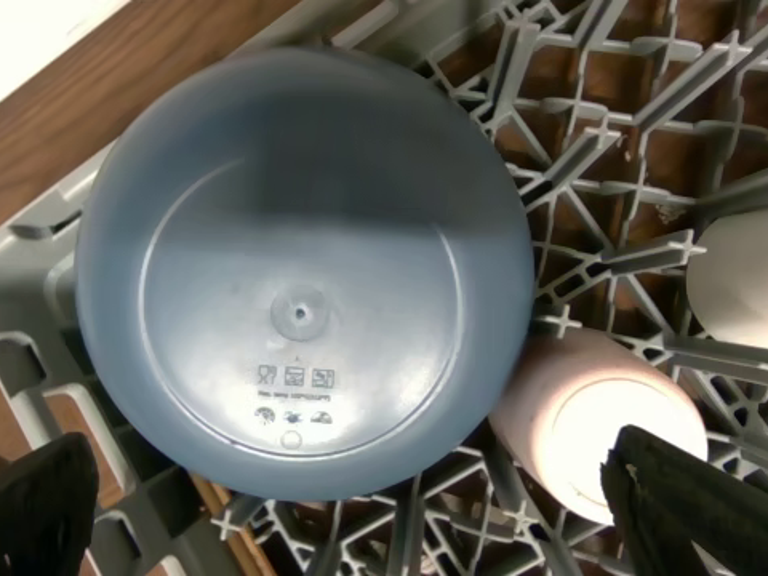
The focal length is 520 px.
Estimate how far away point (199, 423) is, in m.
0.204
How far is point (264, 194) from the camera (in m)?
0.181
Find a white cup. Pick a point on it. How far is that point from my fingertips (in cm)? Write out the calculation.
Where the fingertips would meet: at (341, 476), depth ~ 9.5 cm
White cup: at (588, 391), depth ~ 17.8 cm
Ahead = object depth - fingertip depth = 17.8 - 9.5 = 8.3 cm
Right of the fingertips ~ 8.5 cm
Down from the fingertips ~ 0.2 cm
Straight-line distance = sqrt(ahead**2 + right**2 + down**2) = sqrt(8.3**2 + 8.5**2 + 0.2**2) = 11.9 cm
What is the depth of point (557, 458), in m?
0.180
